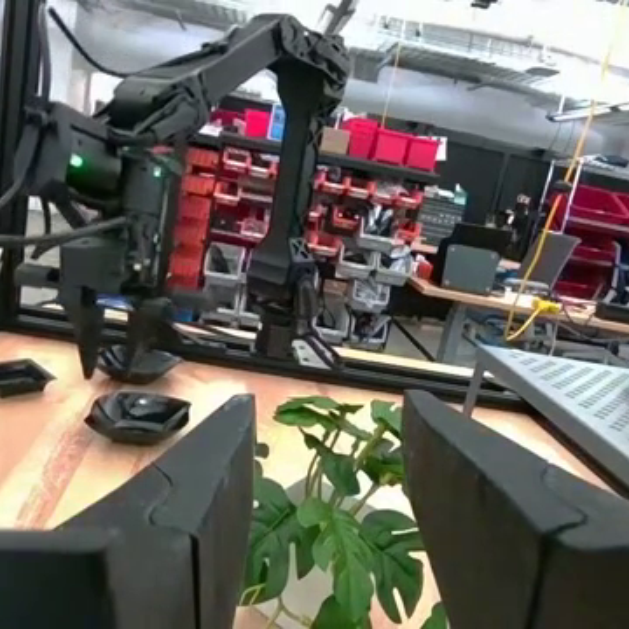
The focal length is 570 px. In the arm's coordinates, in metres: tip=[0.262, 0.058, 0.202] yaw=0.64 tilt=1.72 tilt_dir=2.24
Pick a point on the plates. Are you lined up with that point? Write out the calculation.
Plates: pixel (138, 416)
Where the gripper would land if lowered vertically: below the picture
Offset right in the picture: about -0.106 m
Offset up in the picture: about 0.383 m
Picture right, in the arm's axes = (cos(yaw), sin(yaw)) = (cos(0.64), sin(0.64)) = (0.802, 0.597)
Picture up, in the arm's axes = (-sin(yaw), cos(yaw)) = (-0.597, 0.802)
Move = offset right * picture right + offset up * picture up = -0.106 * (0.802, 0.597) + 0.383 * (-0.597, 0.802) = (-0.314, 0.244) m
Target = tip + move = (0.262, 0.058) + (-0.314, 0.244) = (-0.052, 0.302) m
Distance to move = sqrt((-0.314)^2 + 0.244^2) = 0.398 m
Lined up (within 0.02 m)? 0.398 >= 0.02, so no
